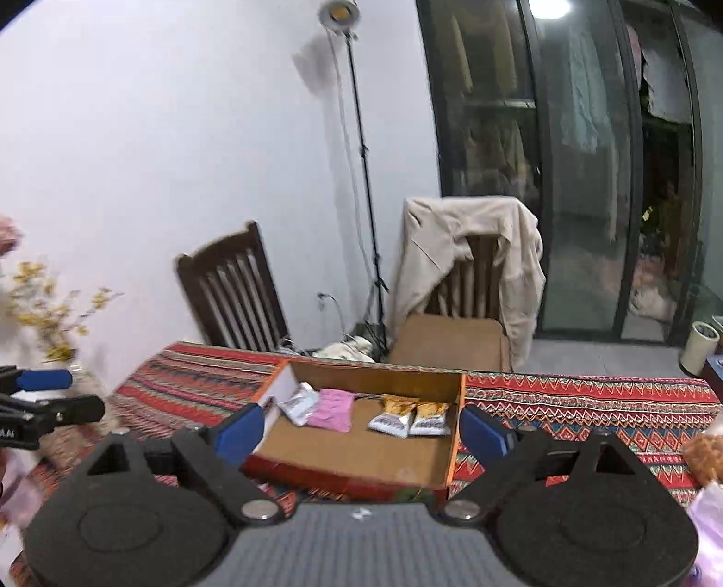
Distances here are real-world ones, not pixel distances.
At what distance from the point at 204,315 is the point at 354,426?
2.195ft

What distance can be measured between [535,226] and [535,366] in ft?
3.172

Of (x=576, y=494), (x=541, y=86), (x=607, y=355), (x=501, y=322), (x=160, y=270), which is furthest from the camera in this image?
(x=607, y=355)

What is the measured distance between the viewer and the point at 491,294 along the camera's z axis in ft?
4.004

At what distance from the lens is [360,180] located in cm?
187.5

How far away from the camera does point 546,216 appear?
1.680 metres

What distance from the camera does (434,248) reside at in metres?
1.217

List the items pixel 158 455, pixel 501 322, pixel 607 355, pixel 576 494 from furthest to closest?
pixel 607 355 > pixel 501 322 > pixel 158 455 > pixel 576 494

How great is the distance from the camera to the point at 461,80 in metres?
1.576

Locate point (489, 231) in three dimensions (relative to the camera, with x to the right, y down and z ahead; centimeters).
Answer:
(44.2, -22.3, 113.2)

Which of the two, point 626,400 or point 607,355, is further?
point 607,355

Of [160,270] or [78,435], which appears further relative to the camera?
[160,270]

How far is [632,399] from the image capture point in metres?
0.470

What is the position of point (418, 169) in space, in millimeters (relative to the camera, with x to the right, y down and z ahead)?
(304, -670, 1756)

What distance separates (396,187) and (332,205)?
382 mm

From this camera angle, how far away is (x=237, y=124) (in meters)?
1.138

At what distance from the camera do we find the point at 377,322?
2055mm

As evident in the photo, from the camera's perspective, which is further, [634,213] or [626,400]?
[634,213]

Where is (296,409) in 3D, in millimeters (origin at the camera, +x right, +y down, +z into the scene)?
(-116, 204, 579)

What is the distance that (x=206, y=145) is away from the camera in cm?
100.1

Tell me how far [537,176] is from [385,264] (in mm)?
1016

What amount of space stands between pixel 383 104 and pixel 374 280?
1.015 metres

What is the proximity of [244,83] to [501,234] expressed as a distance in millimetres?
1137
